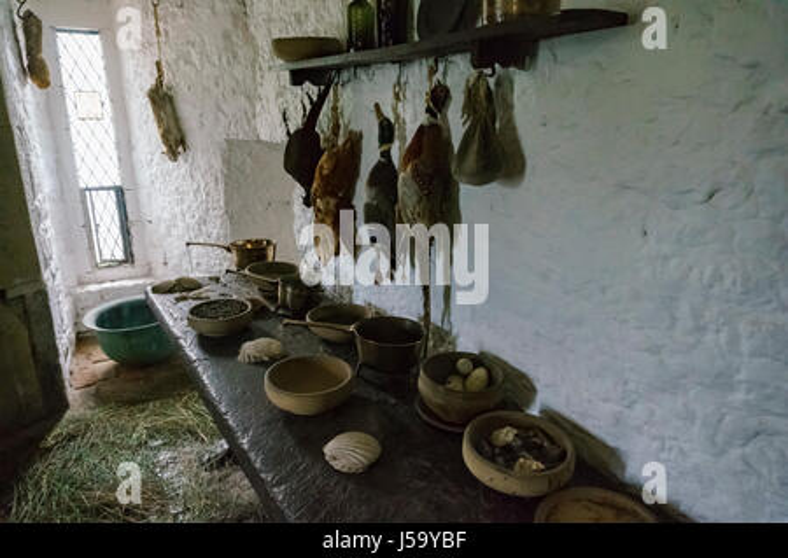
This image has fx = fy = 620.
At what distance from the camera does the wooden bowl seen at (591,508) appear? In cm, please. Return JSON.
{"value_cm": 132}
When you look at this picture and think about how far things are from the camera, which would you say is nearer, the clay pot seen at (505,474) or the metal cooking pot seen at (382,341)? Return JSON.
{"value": "clay pot"}
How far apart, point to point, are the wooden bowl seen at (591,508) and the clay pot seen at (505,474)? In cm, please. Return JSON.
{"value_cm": 19}
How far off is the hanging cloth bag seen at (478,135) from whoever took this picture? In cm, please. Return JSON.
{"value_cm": 153}
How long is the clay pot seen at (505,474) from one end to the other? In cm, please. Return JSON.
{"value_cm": 25}
